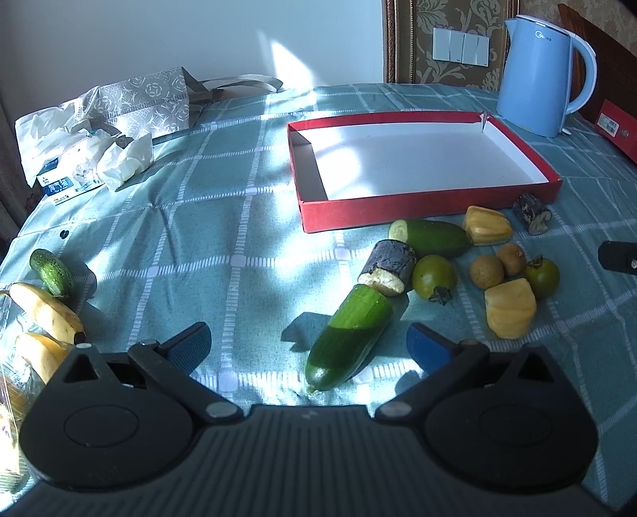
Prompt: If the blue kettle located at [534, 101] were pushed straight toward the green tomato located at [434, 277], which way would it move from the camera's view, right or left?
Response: left

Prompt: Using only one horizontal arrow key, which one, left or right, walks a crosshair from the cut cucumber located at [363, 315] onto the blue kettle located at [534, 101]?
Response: right

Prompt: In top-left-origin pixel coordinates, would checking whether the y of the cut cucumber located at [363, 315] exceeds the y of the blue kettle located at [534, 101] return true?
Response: yes

